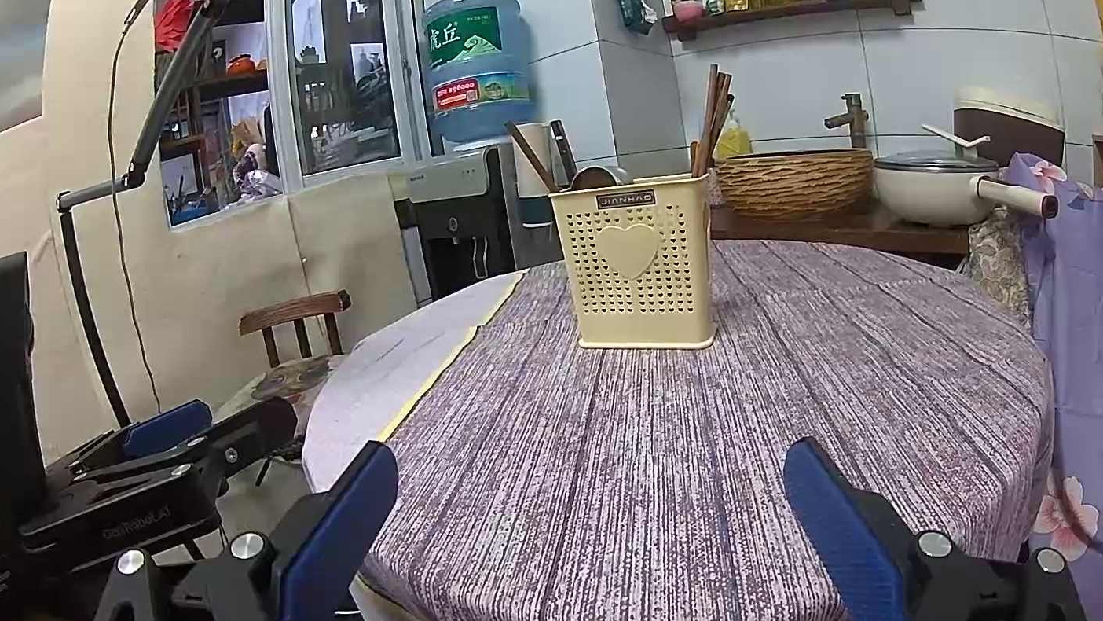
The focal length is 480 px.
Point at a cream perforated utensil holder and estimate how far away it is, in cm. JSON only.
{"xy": [635, 243], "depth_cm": 42.3}
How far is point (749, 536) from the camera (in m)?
0.21
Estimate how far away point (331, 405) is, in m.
0.42
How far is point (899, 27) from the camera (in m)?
0.93
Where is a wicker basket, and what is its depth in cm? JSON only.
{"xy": [766, 182], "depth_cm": 92.3}
